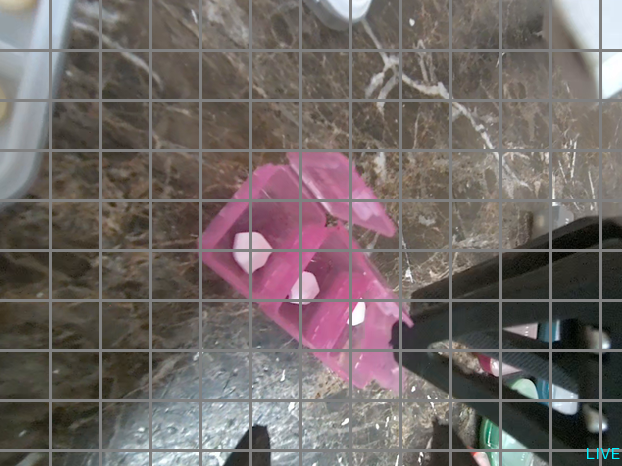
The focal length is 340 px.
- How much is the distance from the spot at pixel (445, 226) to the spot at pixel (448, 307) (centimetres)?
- 10.4cm.
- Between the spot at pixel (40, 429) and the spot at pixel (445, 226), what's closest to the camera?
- The spot at pixel (40, 429).
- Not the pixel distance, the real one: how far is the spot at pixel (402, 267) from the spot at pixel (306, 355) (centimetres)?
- 7.1cm.
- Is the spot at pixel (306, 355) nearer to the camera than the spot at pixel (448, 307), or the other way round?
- The spot at pixel (448, 307).
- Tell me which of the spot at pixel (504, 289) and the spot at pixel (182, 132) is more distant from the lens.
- The spot at pixel (182, 132).
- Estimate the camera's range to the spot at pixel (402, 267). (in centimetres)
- 18.1cm.
